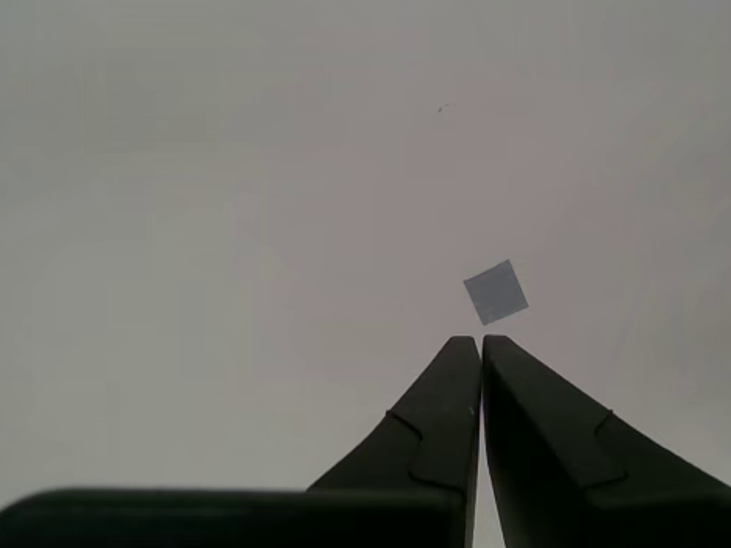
Input: What's the camera depth reading for the spot at pixel column 417, row 32? In cm, please. Round it.
Output: 29 centimeters.
Input: The spot at pixel column 117, row 122 is how far from the camera? In cm, please. Round it.
Output: 32 centimeters.
Input: depth from camera for the spot at pixel column 83, row 180
In cm, please. Round it.
Output: 32 centimeters.
